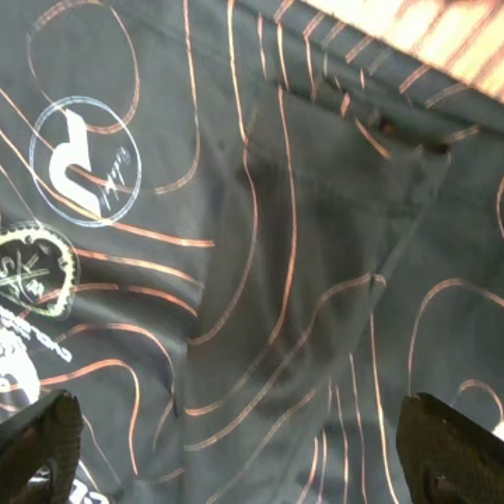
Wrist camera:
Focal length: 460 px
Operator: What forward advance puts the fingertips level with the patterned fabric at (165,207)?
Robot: 7.9 centimetres
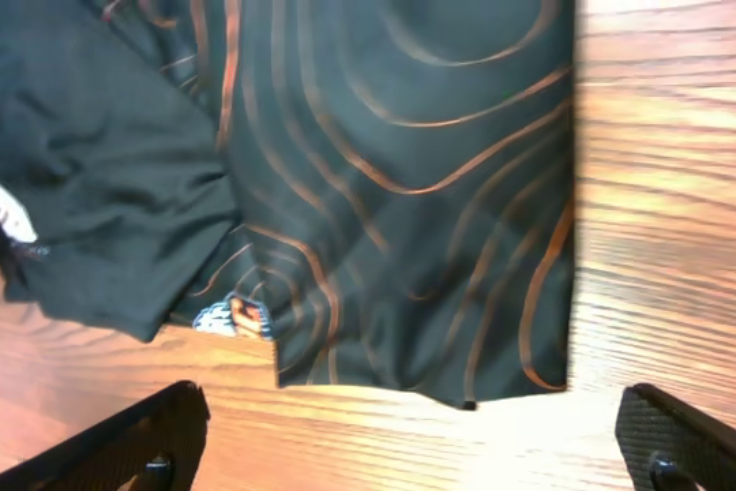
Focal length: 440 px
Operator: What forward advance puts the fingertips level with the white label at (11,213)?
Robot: 17.6 centimetres
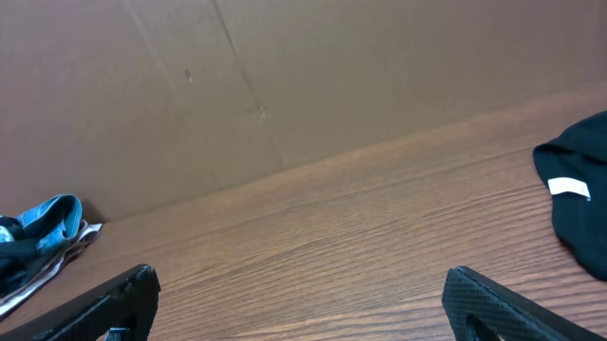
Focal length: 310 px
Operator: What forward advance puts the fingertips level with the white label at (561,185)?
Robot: 22.7 centimetres
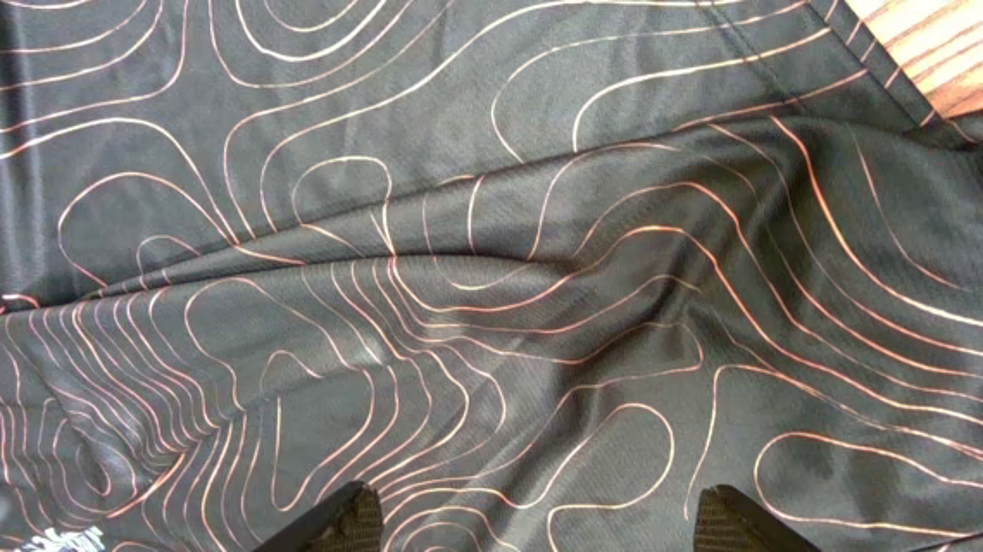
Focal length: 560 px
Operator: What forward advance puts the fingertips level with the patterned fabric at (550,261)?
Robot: 11.3 centimetres
